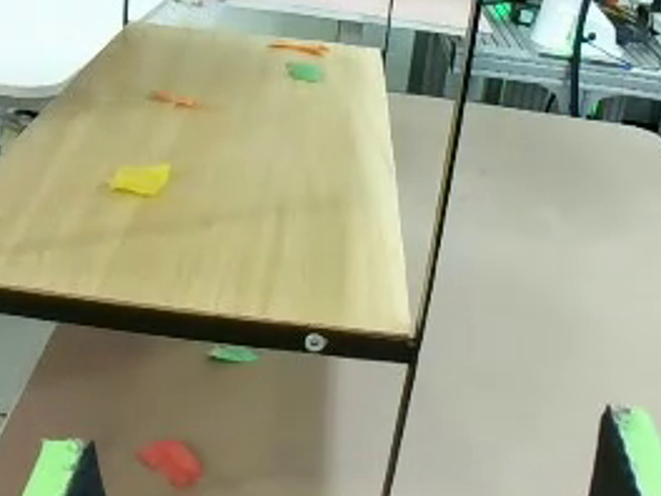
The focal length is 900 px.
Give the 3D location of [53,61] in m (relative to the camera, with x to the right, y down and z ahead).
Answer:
(-0.337, -0.226, 1.048)

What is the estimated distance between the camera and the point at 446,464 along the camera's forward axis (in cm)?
51.3

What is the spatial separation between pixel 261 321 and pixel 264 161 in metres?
0.14

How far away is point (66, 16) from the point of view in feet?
4.12

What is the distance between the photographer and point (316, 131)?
50.4 cm

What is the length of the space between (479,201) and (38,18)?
2.382 ft

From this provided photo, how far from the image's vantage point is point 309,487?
19.11 inches

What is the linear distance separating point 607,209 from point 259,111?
47.4 cm

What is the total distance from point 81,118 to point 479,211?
1.455 ft

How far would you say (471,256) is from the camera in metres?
0.74

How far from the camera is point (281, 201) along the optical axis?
0.42 metres

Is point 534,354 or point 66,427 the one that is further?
point 534,354

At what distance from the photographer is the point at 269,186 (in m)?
0.43

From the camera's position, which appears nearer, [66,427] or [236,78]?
[66,427]

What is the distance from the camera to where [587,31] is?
2021 mm

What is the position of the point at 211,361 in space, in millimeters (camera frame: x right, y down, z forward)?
(-76, 74, 577)

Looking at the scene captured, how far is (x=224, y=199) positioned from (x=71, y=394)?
194 mm

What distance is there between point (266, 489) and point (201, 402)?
8.5 cm

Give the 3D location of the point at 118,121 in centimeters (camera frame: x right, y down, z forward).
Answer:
(-11.6, -6.9, 48.3)

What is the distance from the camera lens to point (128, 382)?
1.798ft
